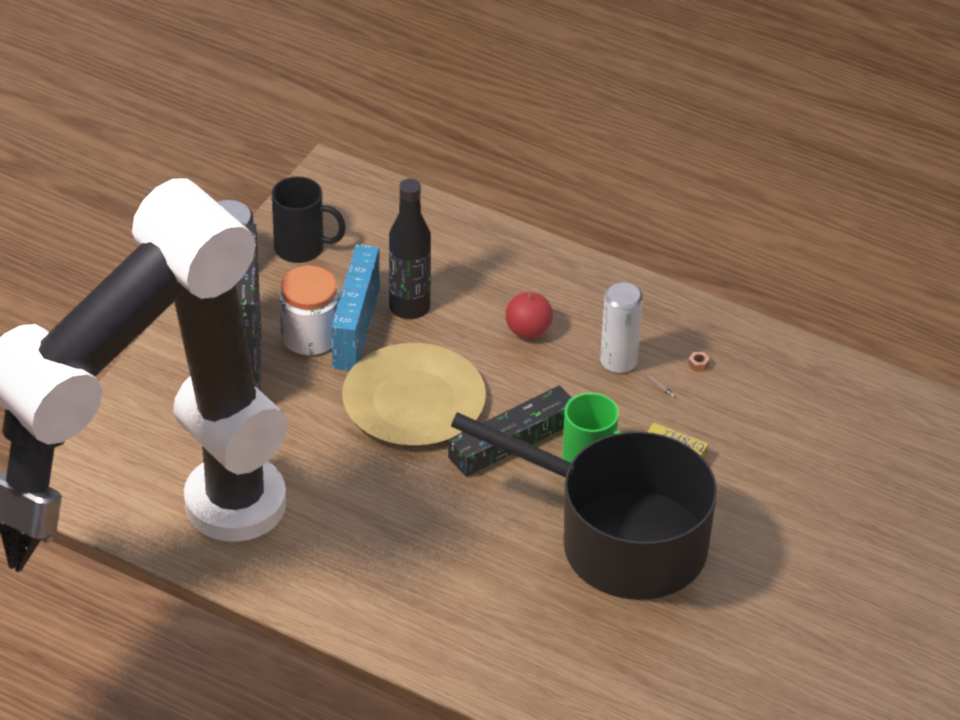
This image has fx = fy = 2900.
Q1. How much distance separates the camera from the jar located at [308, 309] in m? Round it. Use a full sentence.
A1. Along the camera's viewing axis, the jar located at [308, 309] is 4.1 m out.

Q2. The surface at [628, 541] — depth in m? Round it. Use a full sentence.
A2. Seen from the camera, the surface at [628, 541] lies at a depth of 3.7 m.

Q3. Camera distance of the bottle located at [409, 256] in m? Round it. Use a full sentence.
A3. In this image, the depth of the bottle located at [409, 256] is roughly 4.1 m.

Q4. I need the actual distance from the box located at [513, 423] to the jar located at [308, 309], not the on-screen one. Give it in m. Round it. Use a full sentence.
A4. Going straight from the box located at [513, 423] to the jar located at [308, 309] covers 0.3 m.

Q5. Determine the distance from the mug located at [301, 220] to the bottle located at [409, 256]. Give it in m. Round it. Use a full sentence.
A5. The actual distance between the mug located at [301, 220] and the bottle located at [409, 256] is close to 0.2 m.

